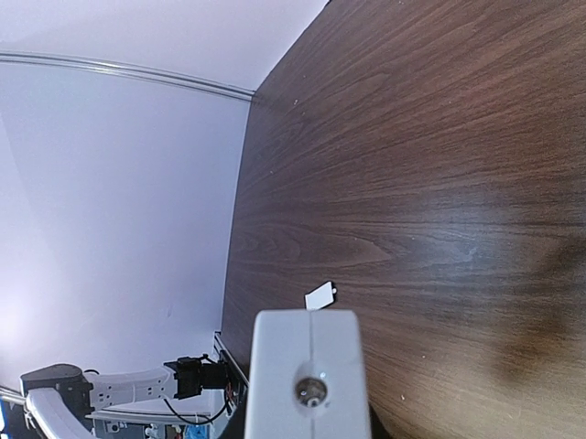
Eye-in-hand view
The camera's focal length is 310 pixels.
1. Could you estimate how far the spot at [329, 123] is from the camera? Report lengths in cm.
roughly 40.2 cm
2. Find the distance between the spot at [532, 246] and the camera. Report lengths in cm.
roughly 14.4 cm
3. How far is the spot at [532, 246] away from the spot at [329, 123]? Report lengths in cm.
roughly 30.9 cm
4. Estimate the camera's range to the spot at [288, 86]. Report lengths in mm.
roughly 581 mm
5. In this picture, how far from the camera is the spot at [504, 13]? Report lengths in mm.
roughly 162 mm
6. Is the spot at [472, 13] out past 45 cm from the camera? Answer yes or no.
no
